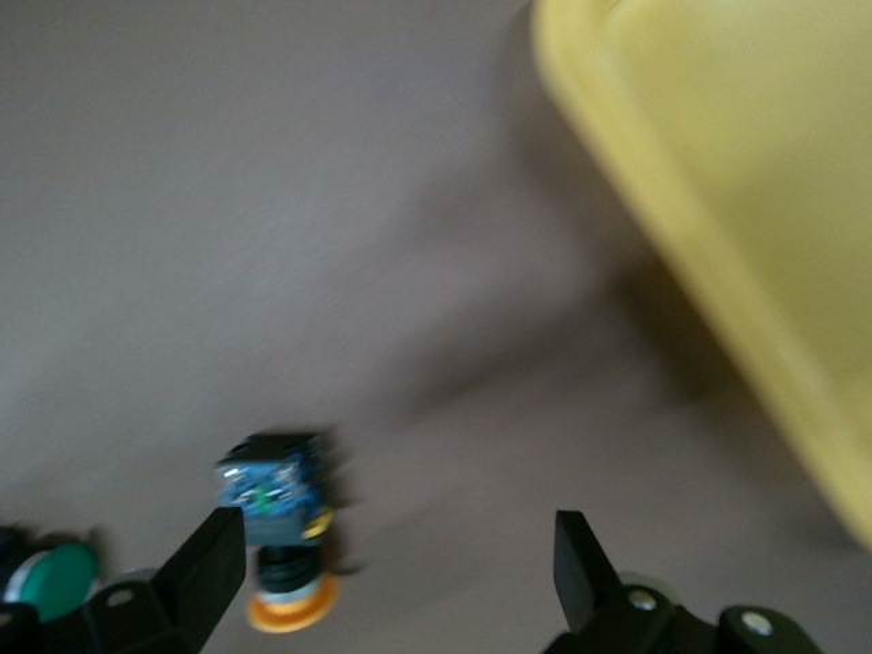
How much further along its pointing direction must the tool tip go to reach the level of the yellow tray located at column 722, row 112? No need to be exact. Answer: Roughly 4 cm.
Relative to the gripper's current aim, how far over and up or down is the yellow tray? No need to be exact. Answer: Right: 11 cm and up: 13 cm.
